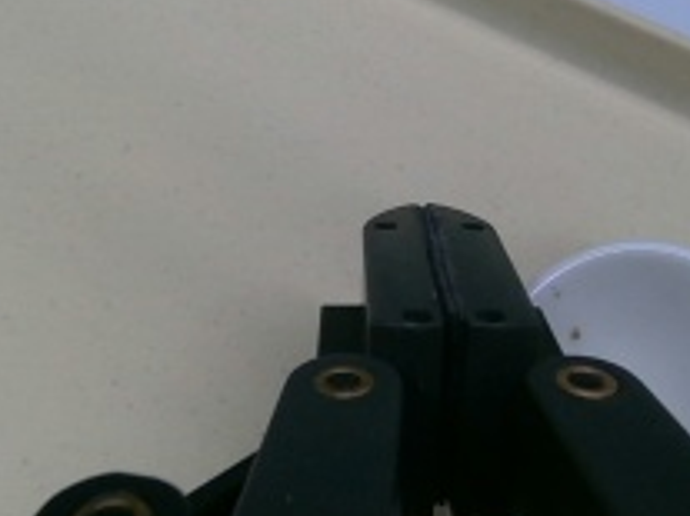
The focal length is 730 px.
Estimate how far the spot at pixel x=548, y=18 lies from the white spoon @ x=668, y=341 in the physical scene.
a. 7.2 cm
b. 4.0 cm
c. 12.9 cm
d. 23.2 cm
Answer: a. 7.2 cm
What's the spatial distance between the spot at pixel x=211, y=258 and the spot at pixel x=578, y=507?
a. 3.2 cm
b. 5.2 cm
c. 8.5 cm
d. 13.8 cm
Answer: c. 8.5 cm
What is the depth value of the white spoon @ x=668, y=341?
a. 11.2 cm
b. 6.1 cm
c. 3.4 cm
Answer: a. 11.2 cm
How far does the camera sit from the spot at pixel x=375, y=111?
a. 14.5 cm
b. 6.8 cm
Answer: a. 14.5 cm
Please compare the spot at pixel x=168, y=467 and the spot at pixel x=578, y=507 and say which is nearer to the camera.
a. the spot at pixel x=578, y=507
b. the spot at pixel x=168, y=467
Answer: a. the spot at pixel x=578, y=507
